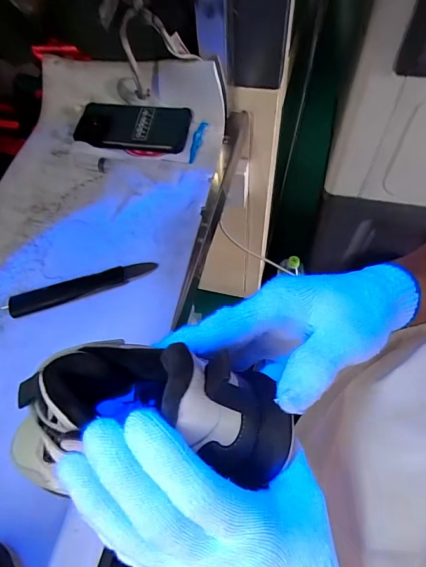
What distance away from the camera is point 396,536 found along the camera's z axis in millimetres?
260

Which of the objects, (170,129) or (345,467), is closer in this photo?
(345,467)

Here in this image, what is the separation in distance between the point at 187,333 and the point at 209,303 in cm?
86.5

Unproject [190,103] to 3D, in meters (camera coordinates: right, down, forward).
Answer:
(-0.034, -0.265, 0.558)

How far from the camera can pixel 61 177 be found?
53.4cm

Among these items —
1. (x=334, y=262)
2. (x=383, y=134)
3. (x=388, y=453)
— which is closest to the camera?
(x=388, y=453)

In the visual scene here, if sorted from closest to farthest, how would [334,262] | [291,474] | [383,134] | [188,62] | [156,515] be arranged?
[156,515] < [291,474] < [188,62] < [383,134] < [334,262]

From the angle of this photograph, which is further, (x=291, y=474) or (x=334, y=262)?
(x=334, y=262)

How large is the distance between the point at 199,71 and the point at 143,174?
0.166m

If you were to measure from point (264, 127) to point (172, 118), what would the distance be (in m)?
0.165

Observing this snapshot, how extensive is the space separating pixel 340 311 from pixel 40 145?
524 mm

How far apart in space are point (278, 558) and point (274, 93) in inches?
22.79

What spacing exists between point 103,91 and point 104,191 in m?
0.203

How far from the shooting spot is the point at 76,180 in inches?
20.87

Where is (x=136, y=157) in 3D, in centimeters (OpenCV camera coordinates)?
(-11.0, -18.0, 53.8)

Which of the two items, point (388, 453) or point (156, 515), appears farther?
point (388, 453)

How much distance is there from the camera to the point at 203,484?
0.609 ft

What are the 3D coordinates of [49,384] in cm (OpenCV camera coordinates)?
(-9.2, 5.7, 21.0)

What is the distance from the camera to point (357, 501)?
291 millimetres

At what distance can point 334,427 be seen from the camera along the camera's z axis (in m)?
0.327

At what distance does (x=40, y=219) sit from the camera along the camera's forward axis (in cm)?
50.1

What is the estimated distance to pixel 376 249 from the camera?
3.215 feet

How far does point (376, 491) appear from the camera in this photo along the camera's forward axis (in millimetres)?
284
